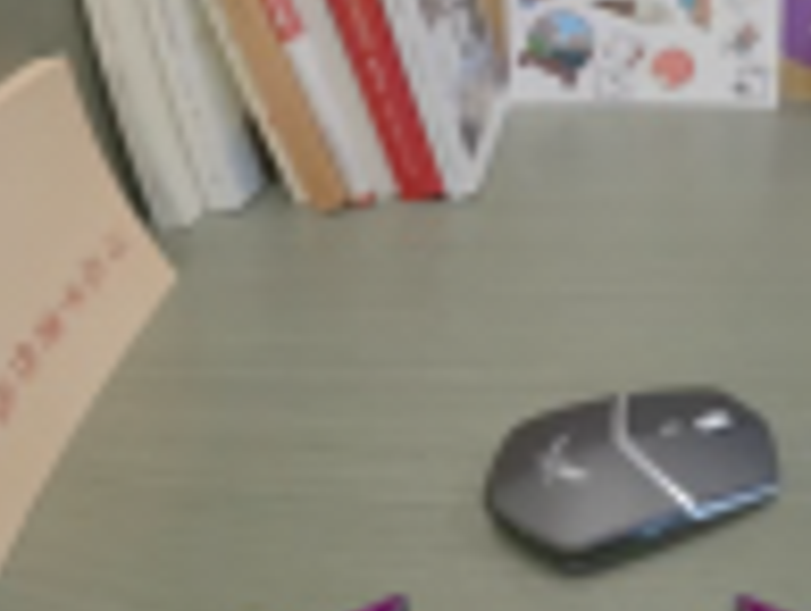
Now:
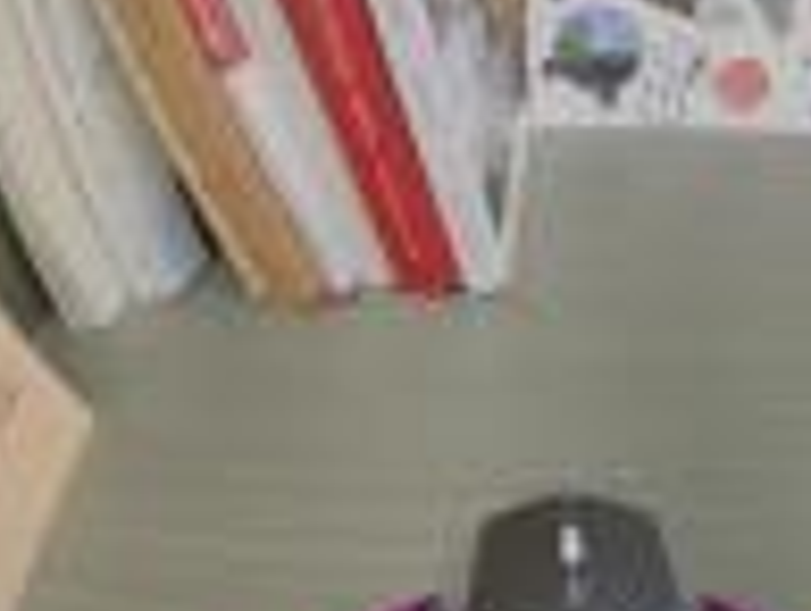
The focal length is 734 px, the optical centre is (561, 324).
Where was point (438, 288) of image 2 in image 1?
[427, 197]
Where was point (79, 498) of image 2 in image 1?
[161, 320]
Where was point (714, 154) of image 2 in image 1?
[648, 120]
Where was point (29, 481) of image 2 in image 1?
[127, 305]
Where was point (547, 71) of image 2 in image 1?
[522, 60]
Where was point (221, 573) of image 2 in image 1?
[260, 351]
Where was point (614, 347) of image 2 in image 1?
[544, 230]
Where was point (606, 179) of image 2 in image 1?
[560, 135]
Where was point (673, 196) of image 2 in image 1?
[608, 145]
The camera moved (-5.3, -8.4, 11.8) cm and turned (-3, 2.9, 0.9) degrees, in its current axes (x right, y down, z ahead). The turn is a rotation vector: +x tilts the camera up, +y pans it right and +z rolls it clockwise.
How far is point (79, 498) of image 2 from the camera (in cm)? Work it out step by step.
Match in image 1: (161, 320)
Lens distortion: too large to triangulate
Depth ≈ 23.1 cm
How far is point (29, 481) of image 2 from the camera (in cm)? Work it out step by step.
Match in image 1: (127, 305)
Lens distortion: too large to triangulate
Depth ≈ 21.7 cm
